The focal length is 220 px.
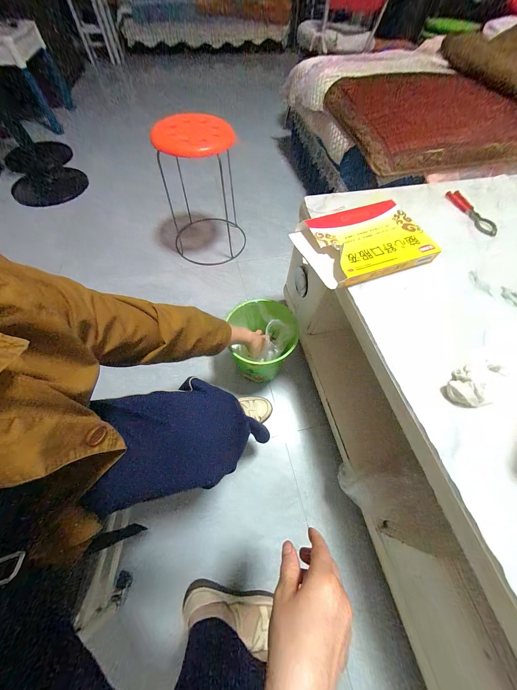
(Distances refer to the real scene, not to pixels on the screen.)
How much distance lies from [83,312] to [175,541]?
2.171 feet

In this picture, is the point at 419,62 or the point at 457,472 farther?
the point at 419,62

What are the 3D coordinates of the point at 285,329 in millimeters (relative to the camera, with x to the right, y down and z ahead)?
(78, -45, 654)

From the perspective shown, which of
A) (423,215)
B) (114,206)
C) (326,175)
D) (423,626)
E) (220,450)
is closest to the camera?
(220,450)

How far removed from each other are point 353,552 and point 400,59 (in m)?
2.041

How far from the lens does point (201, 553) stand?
58.3 centimetres

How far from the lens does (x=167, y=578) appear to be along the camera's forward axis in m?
0.550

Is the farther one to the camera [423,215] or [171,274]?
[171,274]

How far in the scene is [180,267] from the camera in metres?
1.055

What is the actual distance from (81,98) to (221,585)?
10.043 ft

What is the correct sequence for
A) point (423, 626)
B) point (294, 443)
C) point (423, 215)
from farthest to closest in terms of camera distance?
point (294, 443) > point (423, 215) > point (423, 626)

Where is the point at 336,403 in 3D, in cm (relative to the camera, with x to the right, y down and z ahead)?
(24.2, 18.2, 69.0)

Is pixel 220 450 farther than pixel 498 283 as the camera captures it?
No

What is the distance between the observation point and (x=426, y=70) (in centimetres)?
111.9

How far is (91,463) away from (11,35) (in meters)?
2.627

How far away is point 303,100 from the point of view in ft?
3.694

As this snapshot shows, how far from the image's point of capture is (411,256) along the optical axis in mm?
457

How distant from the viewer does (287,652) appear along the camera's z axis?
0.177 m

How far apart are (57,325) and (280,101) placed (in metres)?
1.825

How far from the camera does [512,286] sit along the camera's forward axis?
18.58 inches

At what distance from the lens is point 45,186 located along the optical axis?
1312mm

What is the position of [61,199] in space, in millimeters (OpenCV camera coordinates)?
(-1172, -862, 1328)

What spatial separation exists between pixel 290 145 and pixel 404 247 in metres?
1.470
